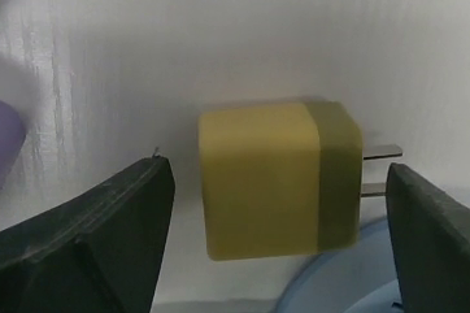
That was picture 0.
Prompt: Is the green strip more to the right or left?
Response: right

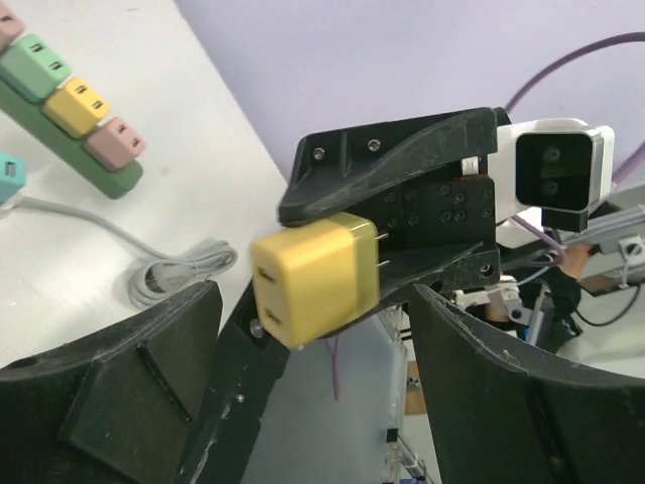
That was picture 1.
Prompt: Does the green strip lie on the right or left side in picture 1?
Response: left

